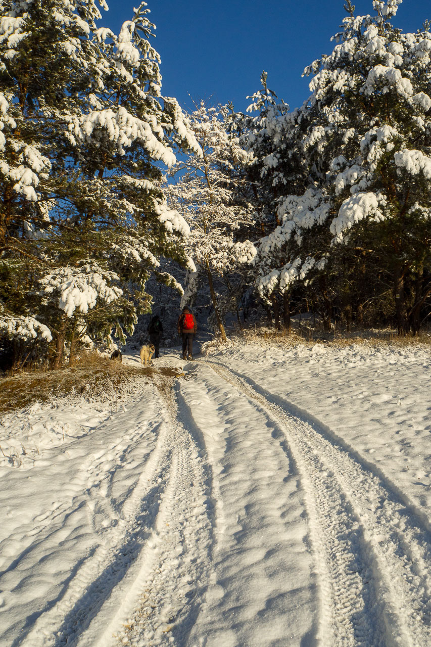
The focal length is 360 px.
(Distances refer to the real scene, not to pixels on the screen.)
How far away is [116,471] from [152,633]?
8.57 ft

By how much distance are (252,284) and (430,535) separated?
15.3 m

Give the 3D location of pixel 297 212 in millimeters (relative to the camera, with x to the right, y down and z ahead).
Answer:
(3329, -4483, 14648)

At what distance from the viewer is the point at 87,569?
3.10 m

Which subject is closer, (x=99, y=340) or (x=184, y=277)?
(x=99, y=340)

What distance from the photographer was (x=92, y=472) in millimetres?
4992

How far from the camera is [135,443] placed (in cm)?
586

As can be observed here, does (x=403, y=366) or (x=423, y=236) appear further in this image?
(x=423, y=236)

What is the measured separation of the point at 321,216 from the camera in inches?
541

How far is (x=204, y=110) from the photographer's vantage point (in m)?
17.0

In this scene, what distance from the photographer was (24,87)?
31.7ft

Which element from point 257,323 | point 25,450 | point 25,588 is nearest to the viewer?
point 25,588

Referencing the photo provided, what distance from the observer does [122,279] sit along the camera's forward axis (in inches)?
485

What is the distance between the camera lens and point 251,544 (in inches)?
129

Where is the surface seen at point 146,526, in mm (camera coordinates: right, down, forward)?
(-693, 2045, 3652)

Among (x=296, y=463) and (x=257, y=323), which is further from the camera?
(x=257, y=323)

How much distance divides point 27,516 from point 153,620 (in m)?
2.07

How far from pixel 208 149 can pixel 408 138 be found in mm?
9093

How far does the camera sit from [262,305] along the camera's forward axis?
22969 mm

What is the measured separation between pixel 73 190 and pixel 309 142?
9.16 meters

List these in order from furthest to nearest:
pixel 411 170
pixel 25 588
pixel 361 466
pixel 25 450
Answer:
pixel 411 170
pixel 25 450
pixel 361 466
pixel 25 588

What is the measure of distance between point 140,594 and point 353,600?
1.61 meters

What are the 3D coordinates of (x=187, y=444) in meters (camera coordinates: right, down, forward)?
(-0.43, 1.89, 5.66)
